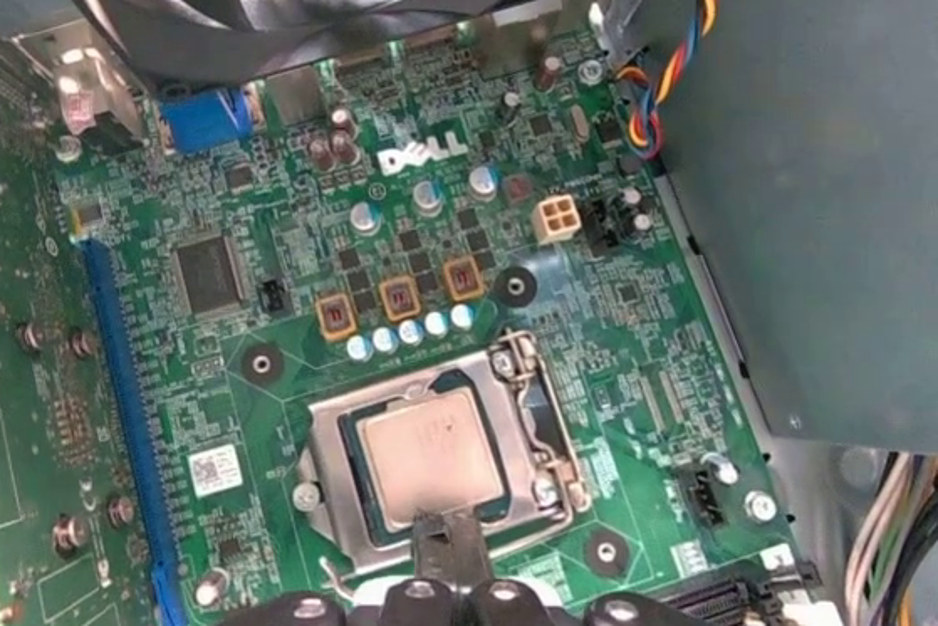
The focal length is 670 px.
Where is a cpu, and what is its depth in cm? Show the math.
Location: (433, 462)
Edges: (372, 475), (487, 439)
Apparent span = √((487 - 372)² + (475 - 439)²) = 121 px
True span ≈ 3.2 cm
Distance = focal length · true span / apparent span = 670 · 3.2 / 121 = 17.7 cm
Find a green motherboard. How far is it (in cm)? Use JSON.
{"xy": [286, 307], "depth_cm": 18.7}
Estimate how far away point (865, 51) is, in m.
0.12
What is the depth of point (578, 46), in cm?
20.4
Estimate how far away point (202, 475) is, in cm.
17.9
